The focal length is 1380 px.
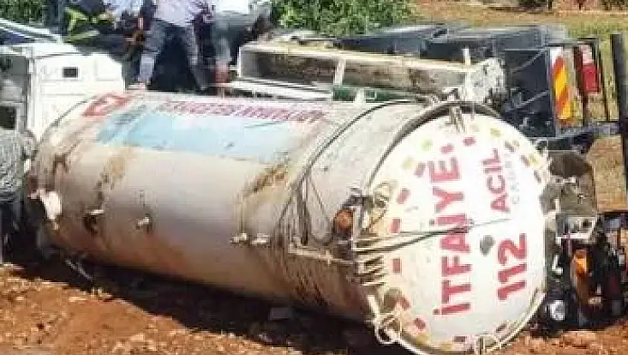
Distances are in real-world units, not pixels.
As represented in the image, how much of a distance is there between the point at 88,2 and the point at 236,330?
4072 millimetres

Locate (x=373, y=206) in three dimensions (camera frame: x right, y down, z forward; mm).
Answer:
(337, 161, 7846)

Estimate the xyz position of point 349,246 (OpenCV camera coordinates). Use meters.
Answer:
(0.20, 0.39, 7.88)

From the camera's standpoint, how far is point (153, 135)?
9.63 meters

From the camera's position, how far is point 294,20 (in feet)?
51.6

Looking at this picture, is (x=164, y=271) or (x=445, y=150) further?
(x=164, y=271)

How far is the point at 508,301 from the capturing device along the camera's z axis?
327 inches

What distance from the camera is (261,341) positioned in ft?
29.5

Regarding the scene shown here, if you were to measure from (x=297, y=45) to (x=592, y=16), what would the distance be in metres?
25.1

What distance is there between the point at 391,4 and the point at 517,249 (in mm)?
9322

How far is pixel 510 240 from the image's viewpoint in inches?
324

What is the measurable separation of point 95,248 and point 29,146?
1290 mm

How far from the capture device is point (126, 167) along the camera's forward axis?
9.62 metres

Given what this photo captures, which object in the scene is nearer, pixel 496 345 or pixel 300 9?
pixel 496 345

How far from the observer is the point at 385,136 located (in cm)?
809

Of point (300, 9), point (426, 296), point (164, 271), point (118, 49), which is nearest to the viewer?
point (426, 296)

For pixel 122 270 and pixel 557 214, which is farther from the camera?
pixel 122 270

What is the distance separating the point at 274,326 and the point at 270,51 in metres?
2.21

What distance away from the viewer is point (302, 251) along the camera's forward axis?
822cm

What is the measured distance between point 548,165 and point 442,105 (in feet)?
2.87

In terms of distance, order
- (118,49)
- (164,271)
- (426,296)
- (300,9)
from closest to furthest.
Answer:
(426,296) < (164,271) < (118,49) < (300,9)

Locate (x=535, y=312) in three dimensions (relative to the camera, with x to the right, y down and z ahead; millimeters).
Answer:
(1339, 817, 8522)

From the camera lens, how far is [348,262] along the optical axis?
25.9 ft
